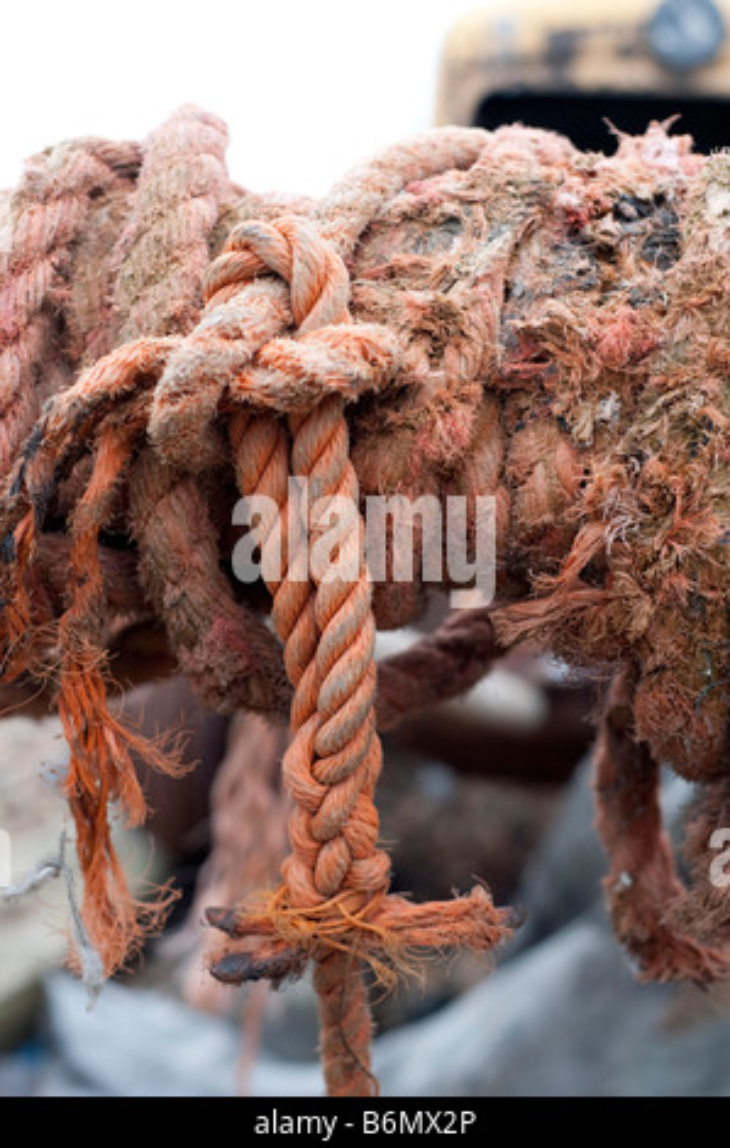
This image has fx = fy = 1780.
[INFO] range the rope knot near column 267, row 338 to the surface at column 655, row 338: 219mm
[INFO] the rope knot near column 267, row 338 distance to camera: 958mm
[INFO] measured depth of the surface at column 277, row 909: 964mm
[INFO] depth to the surface at column 257, row 252: 974mm
[INFO] straight-line distance the surface at column 277, row 909 to the surface at column 257, row 252: 358mm
[INFO] the surface at column 655, row 338 camera range: 996mm
